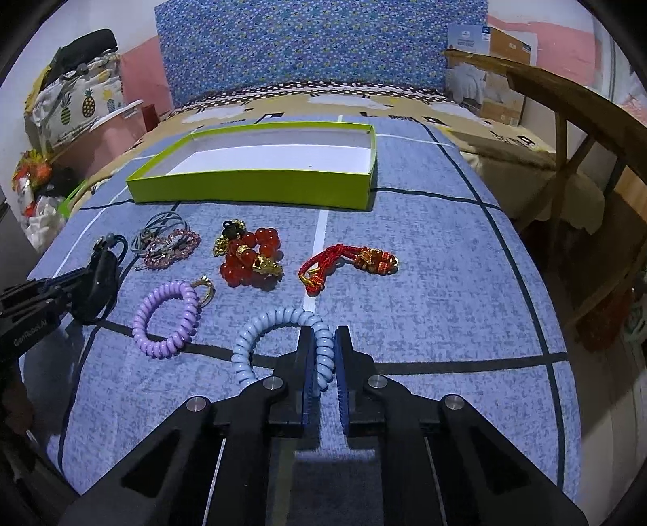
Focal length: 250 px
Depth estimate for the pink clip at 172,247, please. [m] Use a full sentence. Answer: Along the camera's viewing axis, the pink clip at 172,247 is 0.172 m out.
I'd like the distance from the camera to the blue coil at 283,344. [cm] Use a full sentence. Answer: From the lens, the blue coil at 283,344 is about 12.5 cm away.
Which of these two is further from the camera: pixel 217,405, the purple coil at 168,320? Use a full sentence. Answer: When pixel 217,405 and the purple coil at 168,320 are compared by camera distance, the farther is the purple coil at 168,320.
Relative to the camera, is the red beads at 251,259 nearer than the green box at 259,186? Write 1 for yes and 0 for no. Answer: 1
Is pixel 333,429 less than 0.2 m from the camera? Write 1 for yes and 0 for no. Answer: 1
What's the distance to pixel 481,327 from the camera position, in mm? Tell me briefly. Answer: The camera sees pixel 481,327 at a depth of 125 mm.
